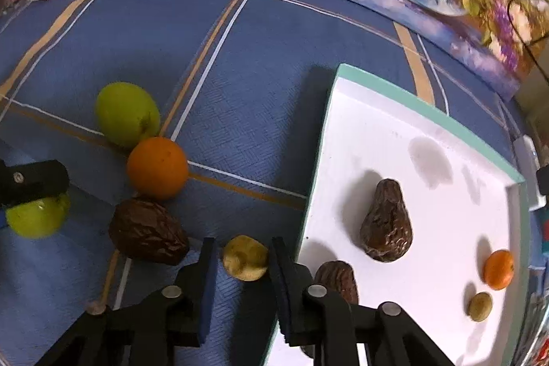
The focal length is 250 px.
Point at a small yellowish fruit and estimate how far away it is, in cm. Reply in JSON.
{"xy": [245, 258], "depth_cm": 11.6}
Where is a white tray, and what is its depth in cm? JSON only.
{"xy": [384, 130], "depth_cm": 17.3}
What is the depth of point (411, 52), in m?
0.22
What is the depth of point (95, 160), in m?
0.15
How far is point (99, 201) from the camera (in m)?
0.14
